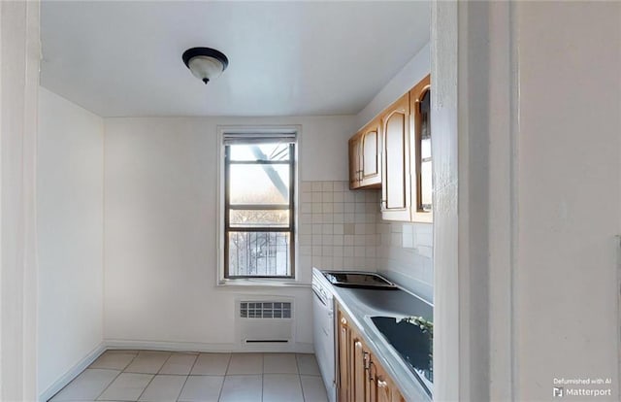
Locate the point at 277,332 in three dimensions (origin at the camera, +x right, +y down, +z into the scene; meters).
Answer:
(-0.34, 1.37, 3.24)

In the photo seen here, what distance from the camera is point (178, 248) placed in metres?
3.27

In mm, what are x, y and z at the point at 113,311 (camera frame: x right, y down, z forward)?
(-2071, 1155, 3258)

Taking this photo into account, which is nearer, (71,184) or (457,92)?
(457,92)

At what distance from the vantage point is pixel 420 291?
2.20 meters

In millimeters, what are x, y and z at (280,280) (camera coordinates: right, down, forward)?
(-318, 851, 3342)

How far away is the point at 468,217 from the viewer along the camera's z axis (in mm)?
387

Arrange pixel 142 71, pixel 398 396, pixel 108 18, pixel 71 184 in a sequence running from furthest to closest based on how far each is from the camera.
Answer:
pixel 71 184 > pixel 142 71 > pixel 108 18 > pixel 398 396

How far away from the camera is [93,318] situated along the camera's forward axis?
10.2ft

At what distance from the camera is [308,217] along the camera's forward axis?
10.6 ft

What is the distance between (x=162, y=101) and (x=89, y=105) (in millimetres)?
722

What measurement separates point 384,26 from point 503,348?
1.73 meters

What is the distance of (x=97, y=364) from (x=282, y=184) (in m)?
2.50

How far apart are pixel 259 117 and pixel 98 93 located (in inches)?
55.9

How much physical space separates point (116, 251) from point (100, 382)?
47.9 inches

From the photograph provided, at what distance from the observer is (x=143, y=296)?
326 cm

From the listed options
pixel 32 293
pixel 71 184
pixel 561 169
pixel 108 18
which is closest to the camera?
pixel 561 169

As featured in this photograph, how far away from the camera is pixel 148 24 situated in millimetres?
1626

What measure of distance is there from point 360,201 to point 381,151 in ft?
3.70

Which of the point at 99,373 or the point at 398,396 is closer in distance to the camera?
the point at 398,396

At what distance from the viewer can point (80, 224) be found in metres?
2.91

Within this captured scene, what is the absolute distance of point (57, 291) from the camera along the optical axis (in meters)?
2.60

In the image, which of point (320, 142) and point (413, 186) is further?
point (320, 142)
